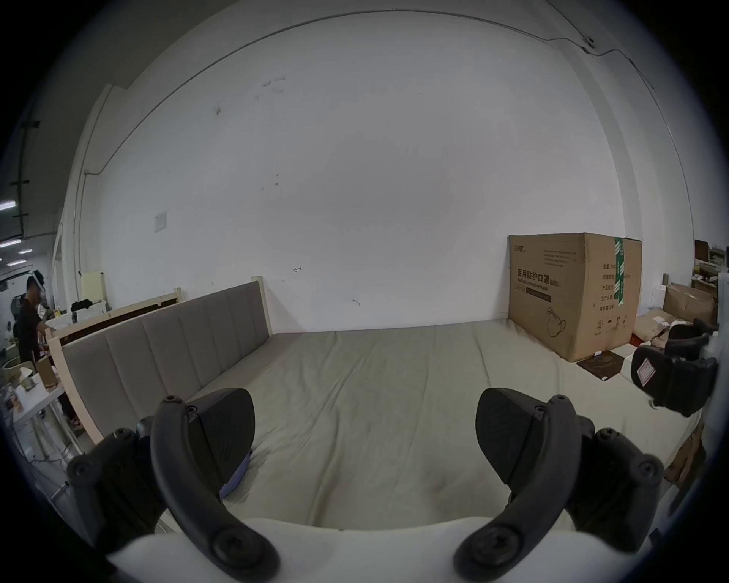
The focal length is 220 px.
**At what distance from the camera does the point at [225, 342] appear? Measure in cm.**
Around 85.7 centimeters.

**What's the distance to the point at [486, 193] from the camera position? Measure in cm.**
Around 101.3 centimeters.

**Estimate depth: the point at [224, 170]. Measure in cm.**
Around 114.8 centimeters.

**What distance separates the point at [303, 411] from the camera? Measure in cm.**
Around 56.9 centimeters.

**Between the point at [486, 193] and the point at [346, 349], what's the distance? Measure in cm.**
Around 112.9 centimeters.

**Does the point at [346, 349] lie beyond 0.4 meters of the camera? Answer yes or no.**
Yes.

